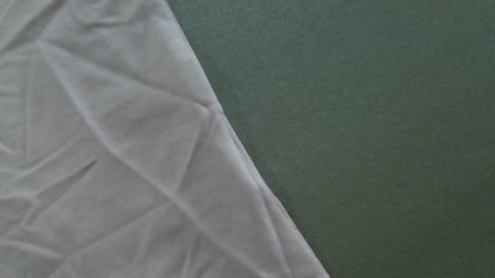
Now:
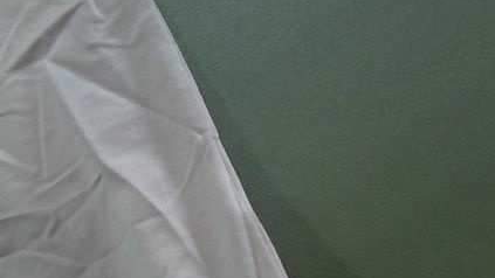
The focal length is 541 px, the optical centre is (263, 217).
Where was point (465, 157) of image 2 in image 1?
[478, 154]
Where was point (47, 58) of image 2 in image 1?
[41, 39]
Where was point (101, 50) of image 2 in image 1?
[98, 30]
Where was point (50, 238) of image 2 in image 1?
[29, 226]
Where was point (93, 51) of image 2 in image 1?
[89, 32]
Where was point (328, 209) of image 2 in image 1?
[330, 205]
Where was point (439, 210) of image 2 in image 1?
[450, 210]
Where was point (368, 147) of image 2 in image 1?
[374, 141]
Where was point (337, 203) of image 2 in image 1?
[340, 199]
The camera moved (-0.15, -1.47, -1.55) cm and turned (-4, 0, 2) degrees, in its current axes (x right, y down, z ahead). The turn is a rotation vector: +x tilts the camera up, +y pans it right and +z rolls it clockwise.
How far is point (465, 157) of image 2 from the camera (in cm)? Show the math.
Same point in image 1: (478, 154)
Lens distortion: small
Without the rotation = (478, 154) rotated by (4, 0, -2) degrees = (477, 108)
Parallax in y = 108 - 157 = -49 px
Pixels from centre = 108 - 217 = -109 px
Depth = (focal length * move down - pixels from centre * move ahead) / parallax = (541 * (-1.47) - (-109) * (-1.55)) / (-49) = (-795.27 - 168.95) / (-49) = -964.22 / (-49) = 19.7 cm
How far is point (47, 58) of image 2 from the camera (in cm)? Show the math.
Same point in image 1: (41, 39)
Lens distortion: small
Without the rotation = (41, 39) rotated by (4, 0, -2) degrees = (28, 4)
Parallax in y = 4 - 58 = -54 px
Pixels from centre = 4 - 217 = -213 px
Depth = (focal length * move down - pixels from centre * move ahead) / parallax = (541 * (-1.47) - (-213) * (-1.55)) / (-54) = (-795.27 - 330.15) / (-54) = -1125.42 / (-54) = 20.8 cm
